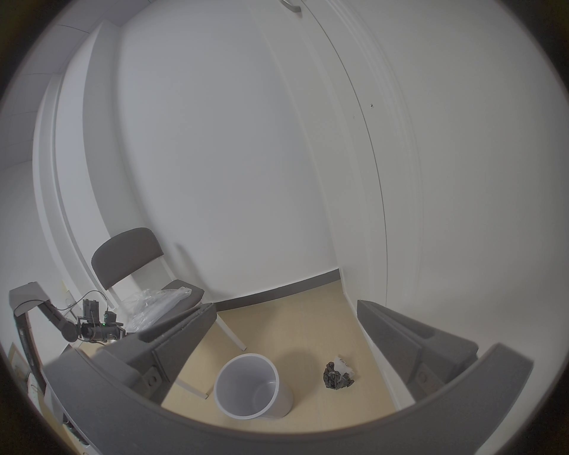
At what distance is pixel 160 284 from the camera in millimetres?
771

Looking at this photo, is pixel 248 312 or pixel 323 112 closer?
pixel 323 112

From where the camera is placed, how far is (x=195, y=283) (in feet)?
3.05

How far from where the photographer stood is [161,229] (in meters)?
0.81

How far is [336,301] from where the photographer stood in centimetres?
81.8

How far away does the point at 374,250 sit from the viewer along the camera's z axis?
10.40 inches

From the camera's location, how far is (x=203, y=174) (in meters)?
0.72

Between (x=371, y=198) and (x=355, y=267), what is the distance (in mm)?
263

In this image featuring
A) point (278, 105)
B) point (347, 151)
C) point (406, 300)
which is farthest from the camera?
point (278, 105)

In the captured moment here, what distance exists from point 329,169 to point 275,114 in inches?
19.84

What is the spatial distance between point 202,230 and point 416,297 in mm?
933

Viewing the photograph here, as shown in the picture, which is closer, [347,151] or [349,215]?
[347,151]

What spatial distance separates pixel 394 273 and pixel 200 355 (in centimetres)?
107.0

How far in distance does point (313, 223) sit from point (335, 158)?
54.1 cm

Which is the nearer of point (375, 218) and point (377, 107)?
point (377, 107)

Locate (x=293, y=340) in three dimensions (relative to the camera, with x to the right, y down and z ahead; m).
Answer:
(0.050, 0.573, 0.670)

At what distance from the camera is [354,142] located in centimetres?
20.6

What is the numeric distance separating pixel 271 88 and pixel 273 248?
0.85 metres

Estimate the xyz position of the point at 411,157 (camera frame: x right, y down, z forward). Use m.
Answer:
(0.124, -0.068, 0.112)

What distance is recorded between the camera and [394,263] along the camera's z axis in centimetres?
20.0

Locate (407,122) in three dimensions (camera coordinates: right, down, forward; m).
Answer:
(0.114, -0.096, 0.099)

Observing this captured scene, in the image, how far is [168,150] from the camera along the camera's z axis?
66.7 centimetres

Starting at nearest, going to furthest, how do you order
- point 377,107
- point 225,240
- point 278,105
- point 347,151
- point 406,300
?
point 377,107 → point 406,300 → point 347,151 → point 278,105 → point 225,240
